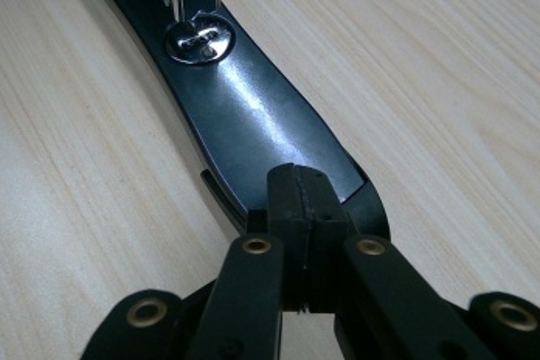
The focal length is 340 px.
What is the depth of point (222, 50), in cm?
13.4
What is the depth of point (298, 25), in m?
0.165
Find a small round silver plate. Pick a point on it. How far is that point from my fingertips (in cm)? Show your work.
Where the fingertips would meet: pixel (291, 193), depth ~ 11.2 cm
Small round silver plate: pixel (200, 38), depth ~ 13.4 cm
Forward = object depth - fingertip depth = 13.4 - 11.2 = 2.2 cm
Right of the fingertips ~ -3.4 cm
Down from the fingertips ~ -6.0 cm
Straight-line distance = sqrt(forward**2 + right**2 + down**2) = sqrt(2.2**2 + (-3.4)**2 + (-6.0)**2) = 7.2 cm
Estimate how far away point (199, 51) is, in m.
0.132
